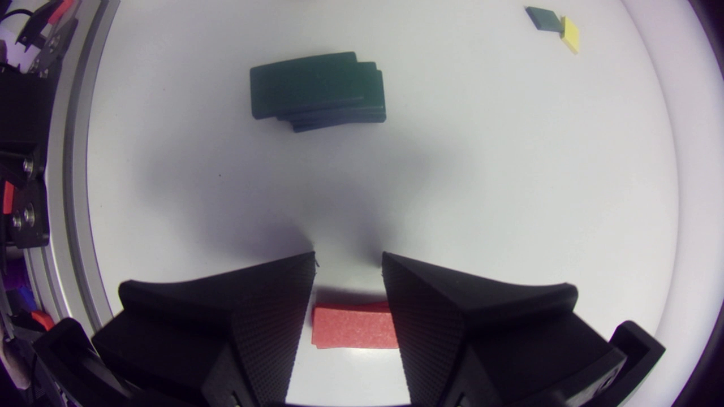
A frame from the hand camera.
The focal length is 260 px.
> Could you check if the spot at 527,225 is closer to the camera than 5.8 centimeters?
No.
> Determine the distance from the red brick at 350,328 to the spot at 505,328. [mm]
81 millimeters.
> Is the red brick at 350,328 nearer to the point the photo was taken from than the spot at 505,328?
No.
